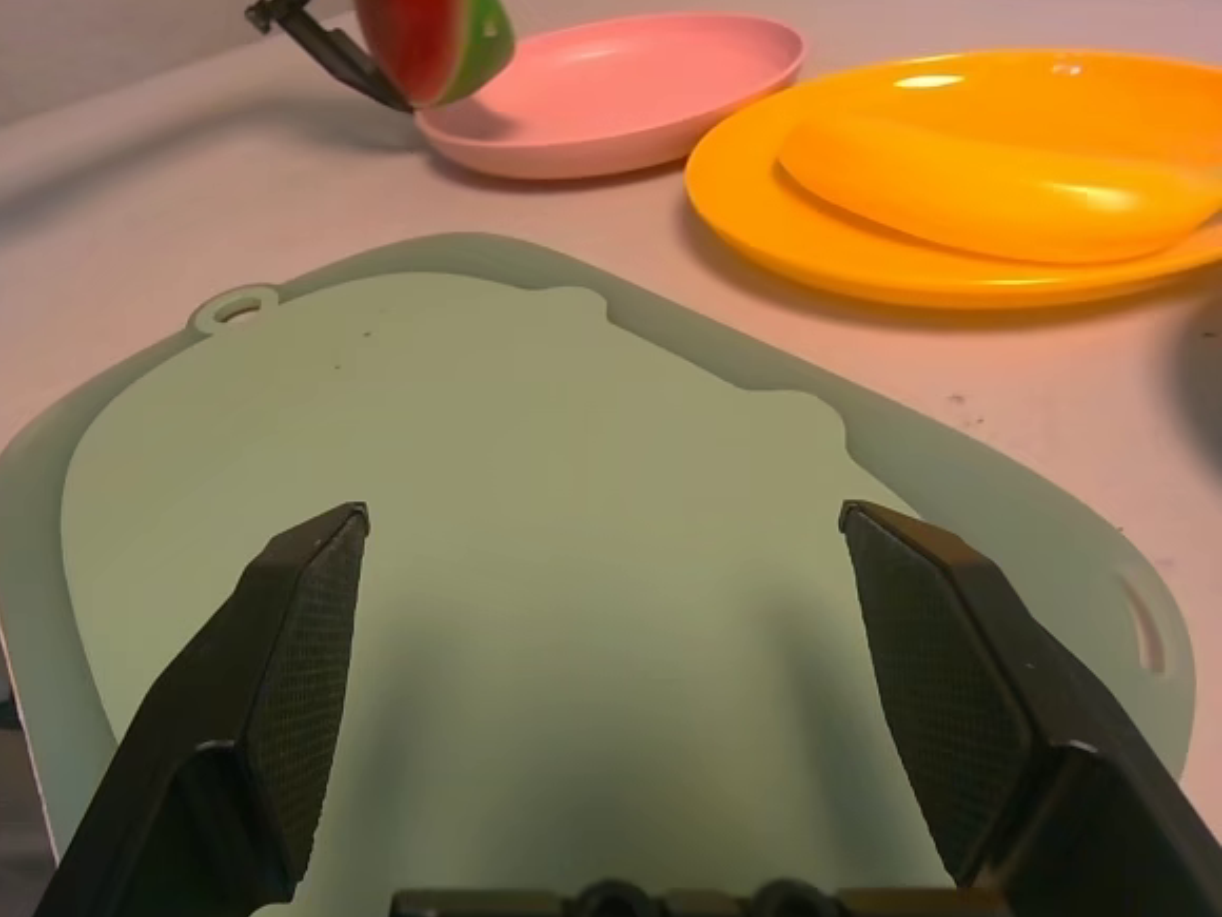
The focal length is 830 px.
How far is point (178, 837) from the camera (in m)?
0.07
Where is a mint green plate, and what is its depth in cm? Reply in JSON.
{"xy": [612, 677], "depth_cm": 17.8}
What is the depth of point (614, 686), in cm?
17.7
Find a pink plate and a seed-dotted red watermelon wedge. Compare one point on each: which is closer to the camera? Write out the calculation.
Pink plate: pixel (620, 93), depth ≈ 42.7 cm
Seed-dotted red watermelon wedge: pixel (437, 30), depth ≈ 35.7 cm
Compare the depths: 35.7 < 42.7
Closer: seed-dotted red watermelon wedge
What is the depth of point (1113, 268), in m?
0.23
